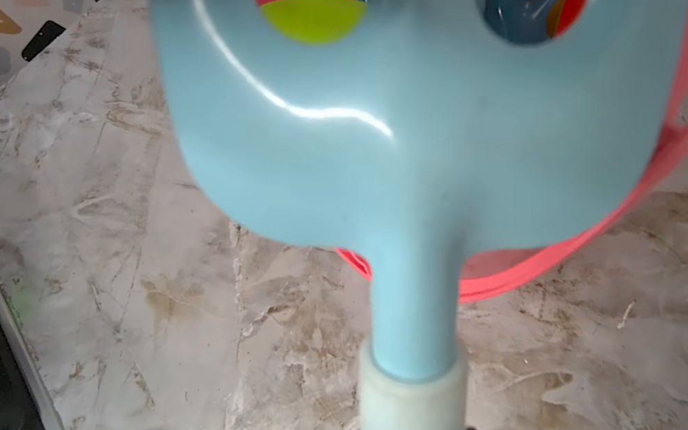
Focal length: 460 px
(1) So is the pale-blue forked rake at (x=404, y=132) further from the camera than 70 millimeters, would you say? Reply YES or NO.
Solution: NO
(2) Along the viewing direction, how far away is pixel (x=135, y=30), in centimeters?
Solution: 53.2 centimeters or so.
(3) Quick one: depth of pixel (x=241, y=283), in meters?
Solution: Depth: 0.362 meters.
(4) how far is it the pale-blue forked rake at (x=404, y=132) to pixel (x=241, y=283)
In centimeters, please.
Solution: ~32.2 centimeters
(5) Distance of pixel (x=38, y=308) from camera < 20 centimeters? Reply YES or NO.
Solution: NO
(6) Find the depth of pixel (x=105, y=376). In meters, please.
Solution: Around 0.374 meters.
